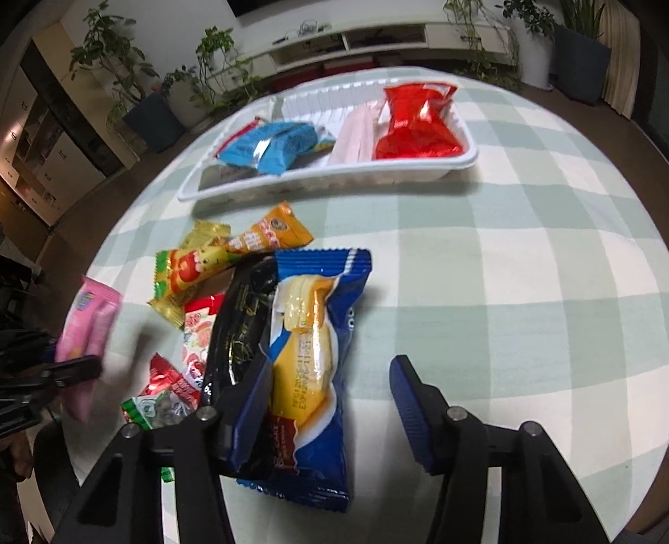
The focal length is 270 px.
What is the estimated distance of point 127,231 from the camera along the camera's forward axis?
0.30 metres

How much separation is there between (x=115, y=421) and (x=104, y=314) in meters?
0.10

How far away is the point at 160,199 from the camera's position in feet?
1.02

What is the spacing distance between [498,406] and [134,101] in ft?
8.96

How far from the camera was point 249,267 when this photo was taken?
16.6 cm

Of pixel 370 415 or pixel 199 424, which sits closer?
pixel 199 424

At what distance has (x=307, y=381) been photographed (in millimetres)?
110

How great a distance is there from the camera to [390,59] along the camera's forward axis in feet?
4.47

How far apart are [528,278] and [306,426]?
0.14 m

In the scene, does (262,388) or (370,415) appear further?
(370,415)

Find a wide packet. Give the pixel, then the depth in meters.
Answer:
(315, 362), 0.112 meters

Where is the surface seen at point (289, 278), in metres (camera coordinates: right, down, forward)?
(-0.023, 0.003, 0.137)

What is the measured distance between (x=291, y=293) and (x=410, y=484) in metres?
0.11

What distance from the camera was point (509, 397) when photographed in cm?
10.3

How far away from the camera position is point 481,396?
4.27 inches

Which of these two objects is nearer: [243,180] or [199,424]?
[199,424]

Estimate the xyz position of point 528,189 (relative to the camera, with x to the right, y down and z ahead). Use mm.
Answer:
(148, -66, 163)

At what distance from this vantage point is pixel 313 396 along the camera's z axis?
107 mm
